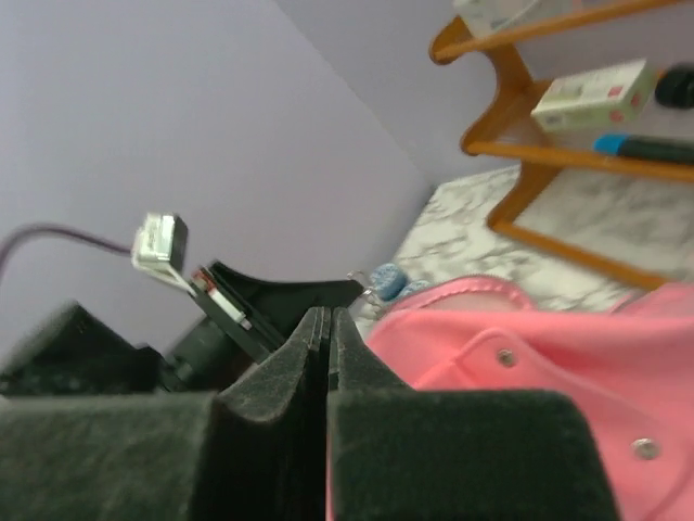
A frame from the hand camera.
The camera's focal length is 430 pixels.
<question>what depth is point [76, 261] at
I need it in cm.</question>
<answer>I'd say 61.4 centimeters.</answer>
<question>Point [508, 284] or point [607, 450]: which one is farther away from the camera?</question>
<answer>point [508, 284]</answer>
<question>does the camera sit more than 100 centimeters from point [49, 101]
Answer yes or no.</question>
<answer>no</answer>
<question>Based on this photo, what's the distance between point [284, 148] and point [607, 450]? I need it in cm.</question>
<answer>They're about 68.7 centimeters apart.</answer>
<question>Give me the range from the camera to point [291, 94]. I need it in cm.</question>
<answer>Maybe 81.2 centimeters.</answer>
